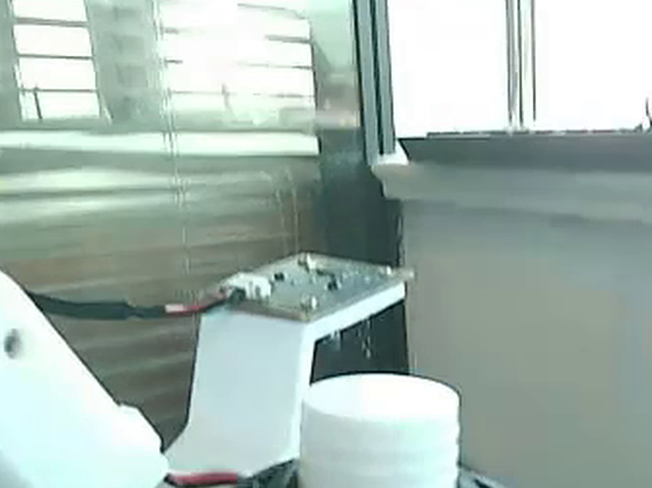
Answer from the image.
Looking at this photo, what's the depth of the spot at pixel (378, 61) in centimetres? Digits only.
77
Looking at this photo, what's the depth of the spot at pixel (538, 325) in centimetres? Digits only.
66
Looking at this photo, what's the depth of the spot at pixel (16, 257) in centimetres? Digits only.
67
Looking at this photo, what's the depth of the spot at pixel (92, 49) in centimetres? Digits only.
68
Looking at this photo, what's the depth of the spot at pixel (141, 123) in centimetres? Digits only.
70
